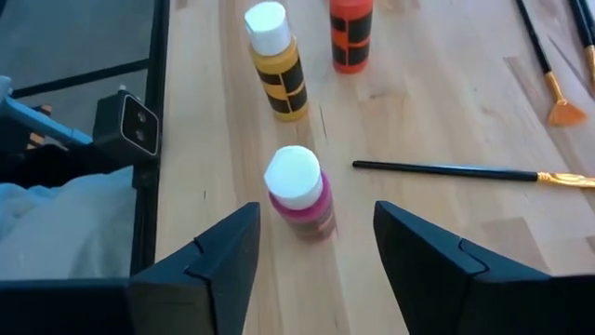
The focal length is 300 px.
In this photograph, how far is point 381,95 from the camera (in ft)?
0.865

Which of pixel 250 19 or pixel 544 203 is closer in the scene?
pixel 250 19

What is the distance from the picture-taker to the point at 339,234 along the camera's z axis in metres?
0.221

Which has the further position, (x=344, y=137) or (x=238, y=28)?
(x=238, y=28)

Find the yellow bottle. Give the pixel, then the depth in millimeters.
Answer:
(277, 61), 203 millimeters

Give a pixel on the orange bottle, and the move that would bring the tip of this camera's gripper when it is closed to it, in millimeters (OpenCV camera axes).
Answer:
(350,34), offset (33, -121, 128)

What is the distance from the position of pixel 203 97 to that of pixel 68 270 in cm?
23.0

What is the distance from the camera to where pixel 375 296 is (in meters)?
0.200

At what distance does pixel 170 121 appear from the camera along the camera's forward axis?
0.935 ft

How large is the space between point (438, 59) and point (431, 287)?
0.253 m

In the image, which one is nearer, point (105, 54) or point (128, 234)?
point (128, 234)

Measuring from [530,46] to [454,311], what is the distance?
0.293 m

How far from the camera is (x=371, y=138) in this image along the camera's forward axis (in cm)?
24.8

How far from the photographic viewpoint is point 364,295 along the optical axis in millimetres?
201

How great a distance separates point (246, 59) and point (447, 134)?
0.200m

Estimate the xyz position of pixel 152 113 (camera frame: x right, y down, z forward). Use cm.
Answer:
(-12.6, -4.5, 26.6)

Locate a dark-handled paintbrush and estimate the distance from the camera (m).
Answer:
(465,174), 0.223 m

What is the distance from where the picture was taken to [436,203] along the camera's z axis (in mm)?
219

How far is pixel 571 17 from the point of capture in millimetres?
266

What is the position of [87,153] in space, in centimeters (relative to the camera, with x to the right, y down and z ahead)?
(-41.2, -2.5, 59.4)
